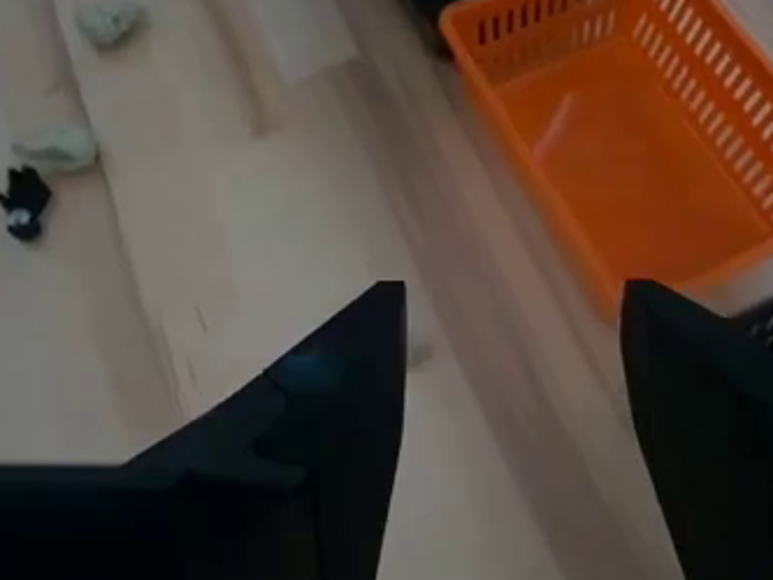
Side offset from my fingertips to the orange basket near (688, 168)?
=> 4 inches to the right
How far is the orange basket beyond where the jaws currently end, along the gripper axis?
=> 9 inches
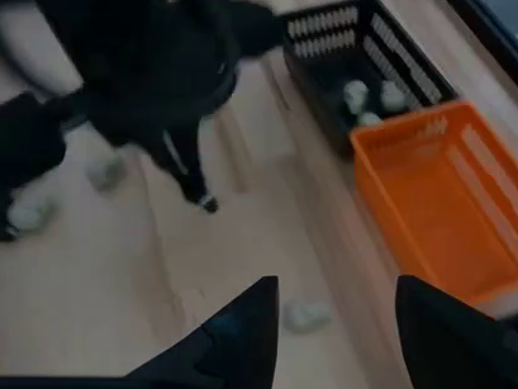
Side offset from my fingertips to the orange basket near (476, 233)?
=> 6 inches to the right
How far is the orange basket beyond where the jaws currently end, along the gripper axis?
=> 9 inches
